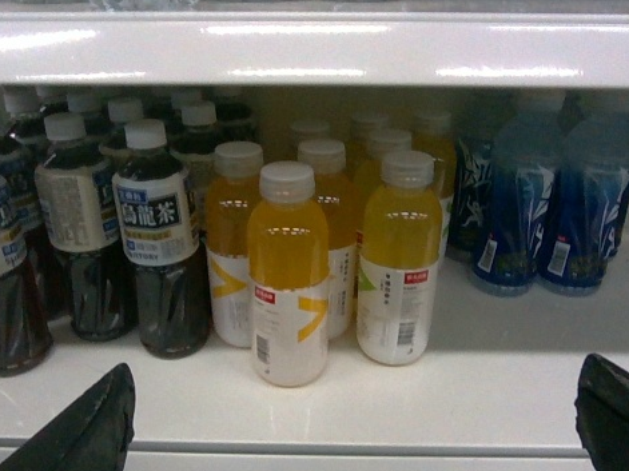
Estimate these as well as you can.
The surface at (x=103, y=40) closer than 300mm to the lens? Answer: yes
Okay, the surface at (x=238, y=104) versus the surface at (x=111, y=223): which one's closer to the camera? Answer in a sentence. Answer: Comparing the surface at (x=238, y=104) with the surface at (x=111, y=223), the nearer to the camera is the surface at (x=111, y=223).
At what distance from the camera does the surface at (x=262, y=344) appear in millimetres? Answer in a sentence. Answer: In camera coordinates, the surface at (x=262, y=344) has a depth of 430mm.
